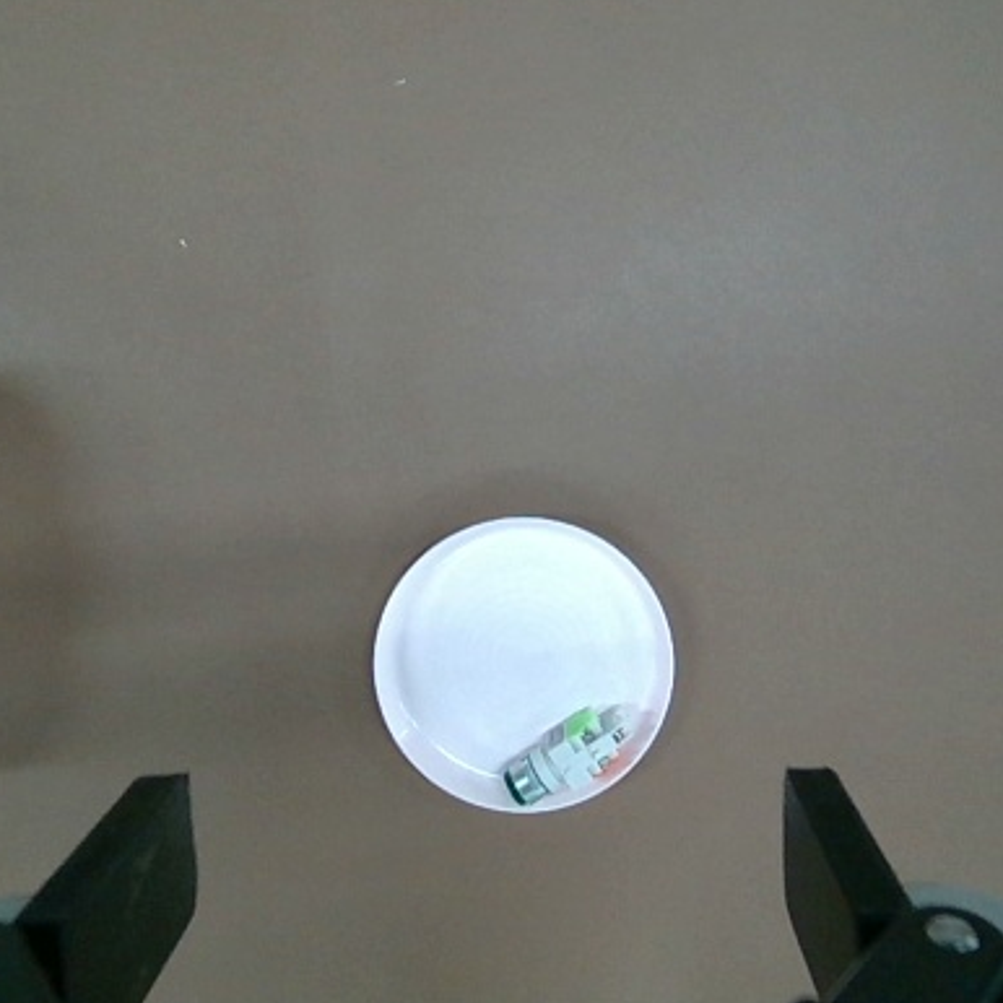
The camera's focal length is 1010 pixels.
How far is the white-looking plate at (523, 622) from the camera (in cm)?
62.8
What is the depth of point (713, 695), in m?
0.634
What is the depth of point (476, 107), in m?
0.617
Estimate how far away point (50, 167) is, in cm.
61.9
